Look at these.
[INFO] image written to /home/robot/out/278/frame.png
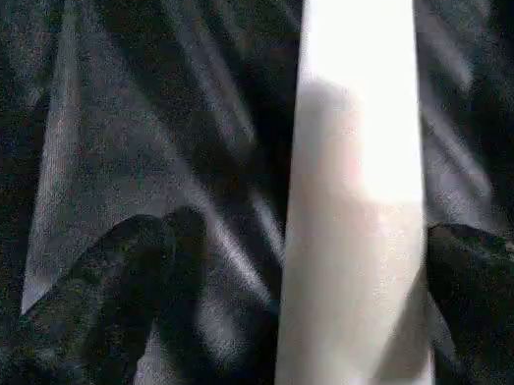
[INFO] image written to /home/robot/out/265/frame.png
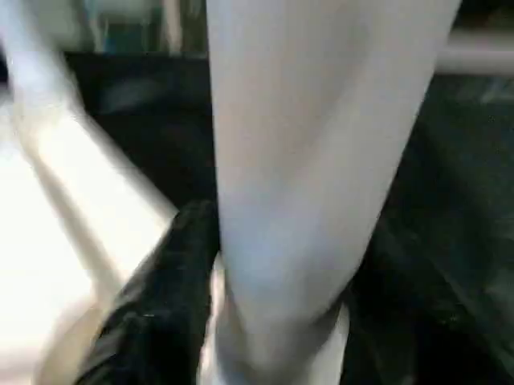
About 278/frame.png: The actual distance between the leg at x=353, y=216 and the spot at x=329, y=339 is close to 2.9 cm.
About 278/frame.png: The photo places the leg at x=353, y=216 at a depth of 9.1 cm.
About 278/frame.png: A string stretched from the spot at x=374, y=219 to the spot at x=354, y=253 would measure 1.0 cm.
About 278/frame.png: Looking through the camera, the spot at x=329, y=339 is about 8.2 cm away.
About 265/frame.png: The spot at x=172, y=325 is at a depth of 5.8 cm.
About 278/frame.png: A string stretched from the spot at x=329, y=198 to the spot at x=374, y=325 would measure 3.1 cm.
